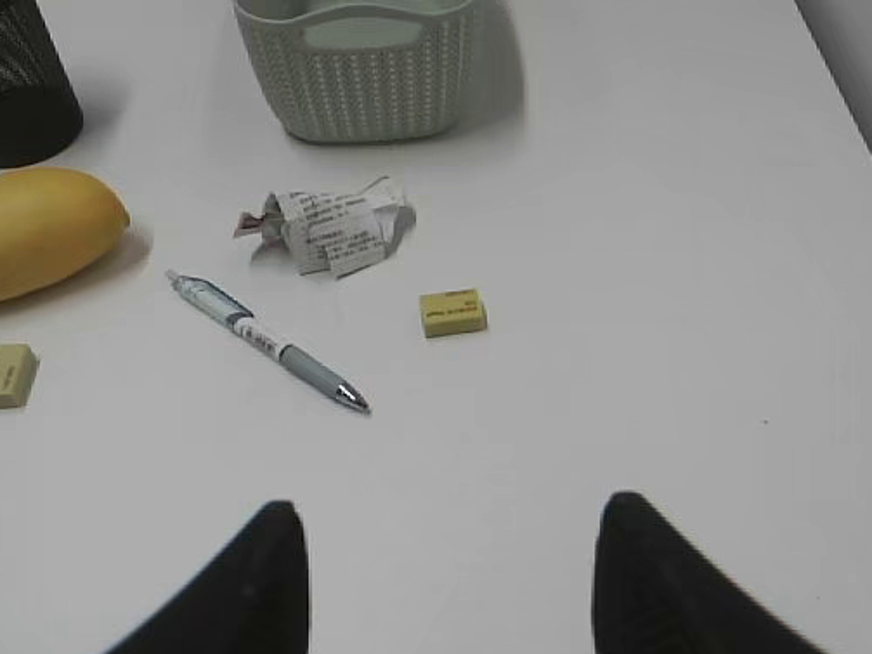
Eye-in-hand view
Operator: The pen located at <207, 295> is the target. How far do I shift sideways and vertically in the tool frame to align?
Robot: Left: 12.5 cm, then down: 7.2 cm
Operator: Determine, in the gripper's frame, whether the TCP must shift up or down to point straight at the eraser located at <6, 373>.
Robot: Down
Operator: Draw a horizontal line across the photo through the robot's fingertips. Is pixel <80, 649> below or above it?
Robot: Below
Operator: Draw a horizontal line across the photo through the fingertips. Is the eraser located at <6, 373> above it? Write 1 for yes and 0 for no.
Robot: 1
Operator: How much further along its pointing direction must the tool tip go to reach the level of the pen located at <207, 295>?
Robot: Roughly 33.7 cm
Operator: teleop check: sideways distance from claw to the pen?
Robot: Left: 12.5 cm
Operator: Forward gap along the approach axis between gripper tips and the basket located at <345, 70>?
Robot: Roughly 42.0 cm
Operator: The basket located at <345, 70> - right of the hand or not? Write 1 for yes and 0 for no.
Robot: 0
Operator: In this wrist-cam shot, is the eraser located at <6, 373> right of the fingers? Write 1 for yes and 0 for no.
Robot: 0
